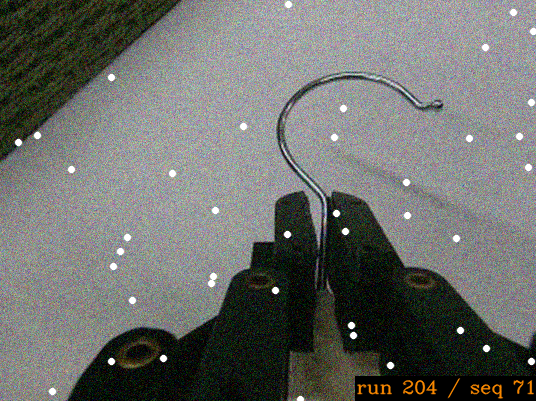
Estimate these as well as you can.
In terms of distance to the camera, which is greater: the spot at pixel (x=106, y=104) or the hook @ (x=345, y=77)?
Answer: spot at pixel (x=106, y=104)
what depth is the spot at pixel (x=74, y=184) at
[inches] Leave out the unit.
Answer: 8.4
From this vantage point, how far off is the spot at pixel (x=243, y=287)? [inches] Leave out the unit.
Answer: 2.7
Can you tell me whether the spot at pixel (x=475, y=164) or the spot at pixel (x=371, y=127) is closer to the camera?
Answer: spot at pixel (x=475, y=164)
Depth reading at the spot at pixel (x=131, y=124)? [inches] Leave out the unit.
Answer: 8.8
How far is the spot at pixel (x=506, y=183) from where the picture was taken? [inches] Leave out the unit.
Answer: 5.5
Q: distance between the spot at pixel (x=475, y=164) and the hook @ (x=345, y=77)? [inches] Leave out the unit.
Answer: 3.1
